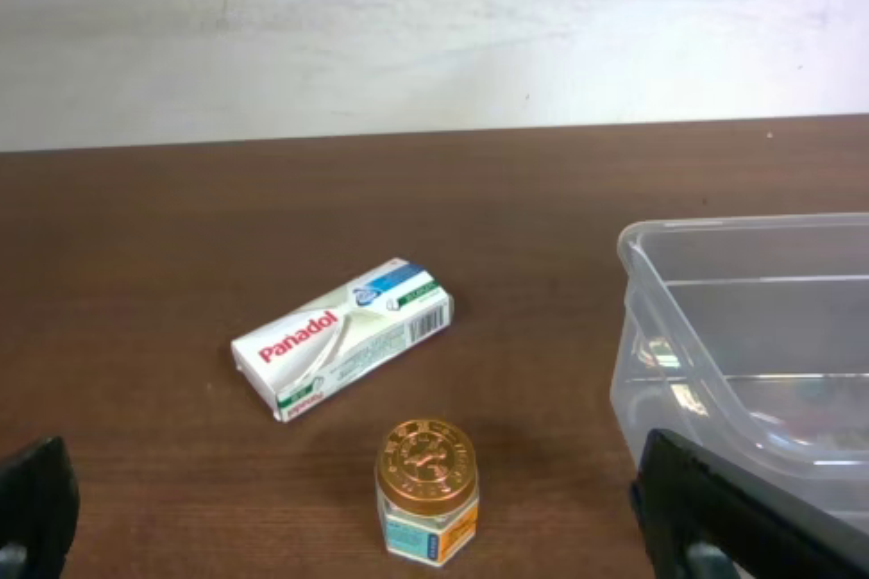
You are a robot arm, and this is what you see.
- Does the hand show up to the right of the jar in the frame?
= No
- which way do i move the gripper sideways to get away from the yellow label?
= left
